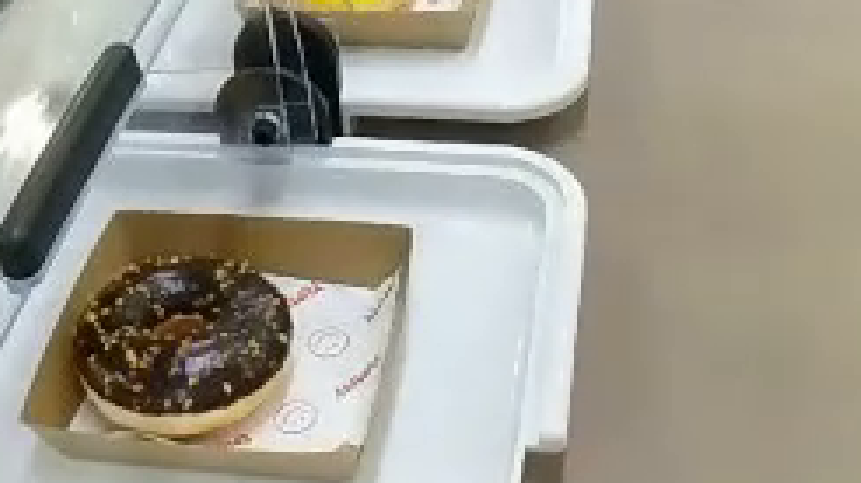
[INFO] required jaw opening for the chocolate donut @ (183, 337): 9 cm
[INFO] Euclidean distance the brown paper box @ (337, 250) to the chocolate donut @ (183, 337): 9 cm
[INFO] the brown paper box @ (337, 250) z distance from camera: 57 cm
